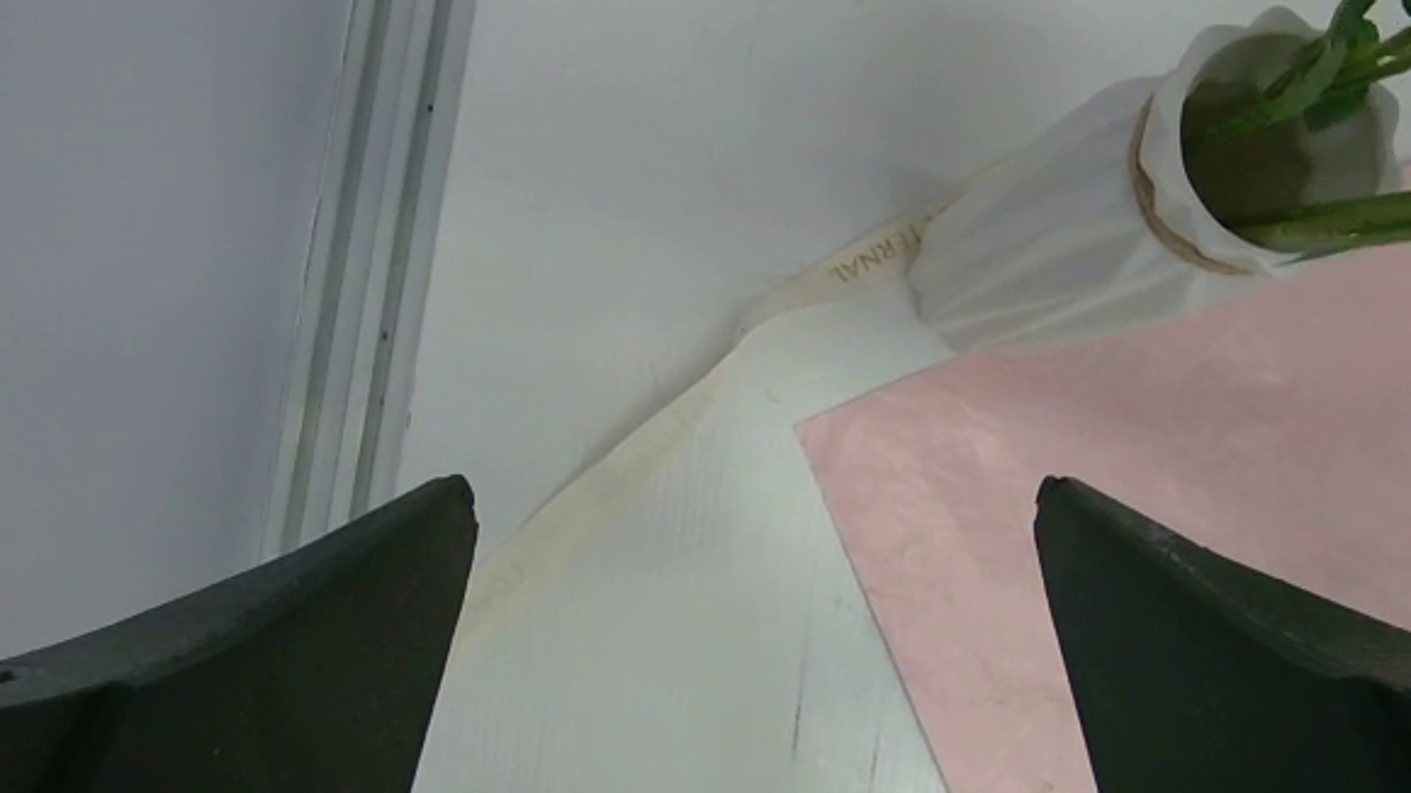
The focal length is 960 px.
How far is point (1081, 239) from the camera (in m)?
0.292
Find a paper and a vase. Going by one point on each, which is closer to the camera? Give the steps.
Paper: at (1331, 429), depth ≈ 49.4 cm
Vase: at (1088, 234), depth ≈ 28.9 cm
Depths: 28.9 < 49.4
Closer: vase
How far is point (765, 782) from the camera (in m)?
0.462
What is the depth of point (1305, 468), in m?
0.491
